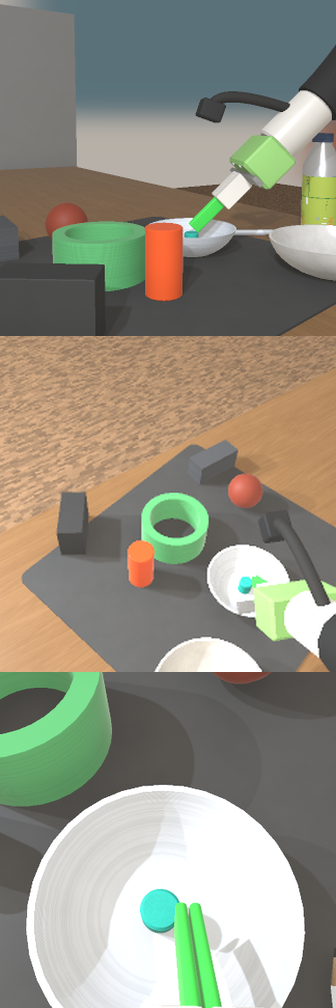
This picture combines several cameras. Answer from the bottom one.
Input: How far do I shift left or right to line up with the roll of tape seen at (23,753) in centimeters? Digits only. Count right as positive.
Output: -7.3
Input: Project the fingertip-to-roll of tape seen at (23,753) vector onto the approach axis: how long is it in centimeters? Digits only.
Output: 3.6
